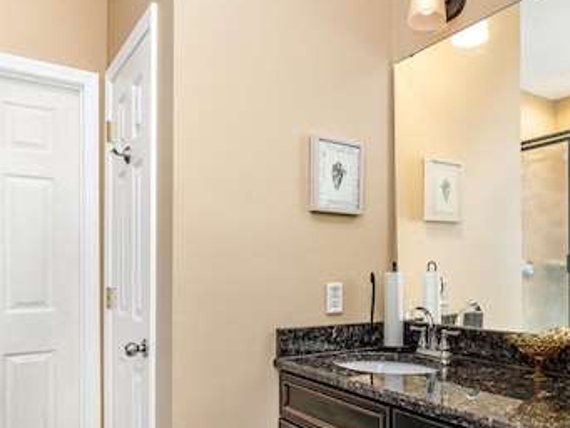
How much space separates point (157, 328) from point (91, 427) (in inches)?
40.2

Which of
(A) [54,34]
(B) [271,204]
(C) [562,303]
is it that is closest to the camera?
(C) [562,303]

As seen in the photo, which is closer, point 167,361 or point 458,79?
point 167,361

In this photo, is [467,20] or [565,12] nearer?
[565,12]

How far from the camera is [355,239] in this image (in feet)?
6.27

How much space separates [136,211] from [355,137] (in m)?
0.91

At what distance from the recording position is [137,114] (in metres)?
1.98

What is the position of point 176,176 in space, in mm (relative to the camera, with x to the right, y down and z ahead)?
(-329, -108, 1581)

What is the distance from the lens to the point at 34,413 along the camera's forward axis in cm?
224

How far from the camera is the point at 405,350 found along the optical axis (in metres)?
1.84

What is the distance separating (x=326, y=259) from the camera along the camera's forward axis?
1831mm

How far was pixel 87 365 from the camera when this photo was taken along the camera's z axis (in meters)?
2.32

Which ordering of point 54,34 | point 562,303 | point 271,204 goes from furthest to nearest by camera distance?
point 54,34 > point 271,204 > point 562,303

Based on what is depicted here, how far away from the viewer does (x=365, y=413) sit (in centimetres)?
126

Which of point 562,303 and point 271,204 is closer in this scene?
point 562,303

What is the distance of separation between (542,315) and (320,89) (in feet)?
3.81

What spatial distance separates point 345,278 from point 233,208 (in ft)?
1.75

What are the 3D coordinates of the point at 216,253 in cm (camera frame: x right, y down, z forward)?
(-22, 14, 161)

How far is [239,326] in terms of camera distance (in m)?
1.63

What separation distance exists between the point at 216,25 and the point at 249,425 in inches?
53.6

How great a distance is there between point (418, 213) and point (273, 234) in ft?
2.12

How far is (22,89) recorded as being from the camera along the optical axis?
94.0 inches

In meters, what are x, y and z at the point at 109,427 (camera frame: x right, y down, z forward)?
(-0.81, 1.00, 2.25)
